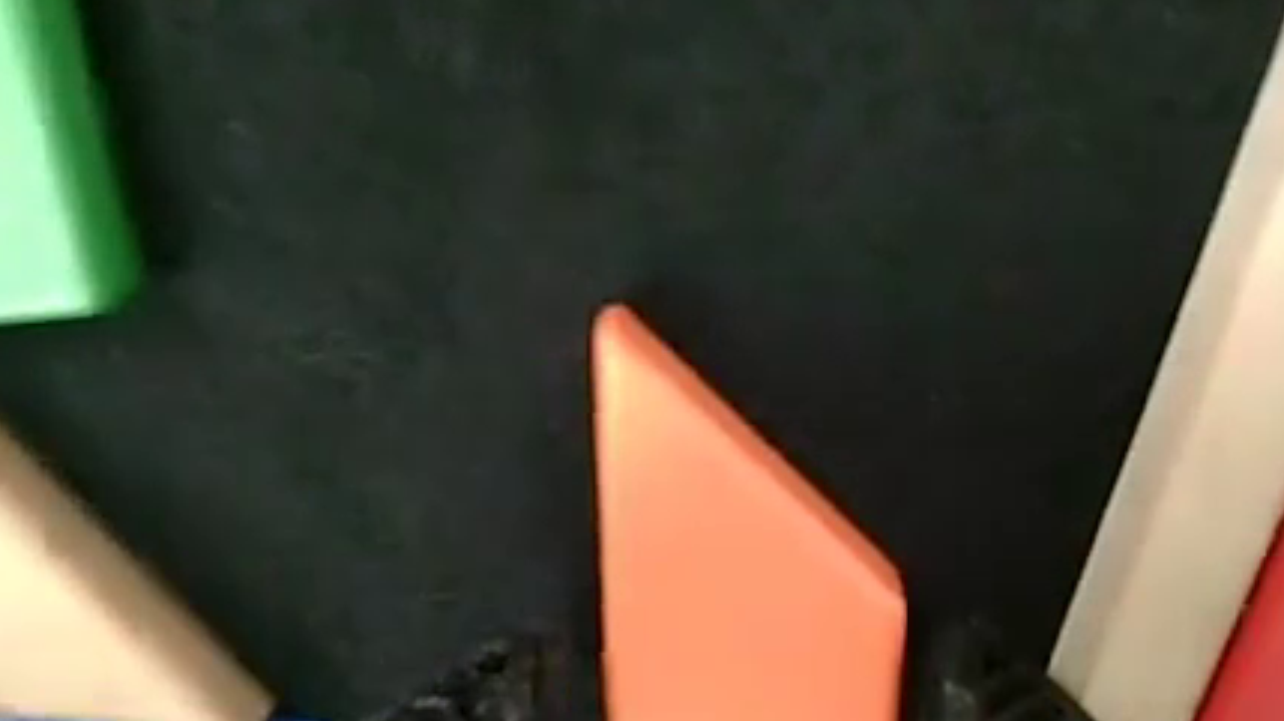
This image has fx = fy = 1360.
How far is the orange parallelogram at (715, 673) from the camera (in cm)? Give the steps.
Actual size ~ 2.6 cm
Opposite edges: (604, 677), (903, 667)
Size in pixels = sqrt((903 - 604)**2 + (677 - 667)**2) = 299 px
Depth = focal length * actual size / size in pixels = 1360 * 2.6 / 299 = 11.8 cm
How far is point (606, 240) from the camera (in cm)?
10.8
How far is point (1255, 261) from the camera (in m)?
0.102
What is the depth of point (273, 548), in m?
0.123
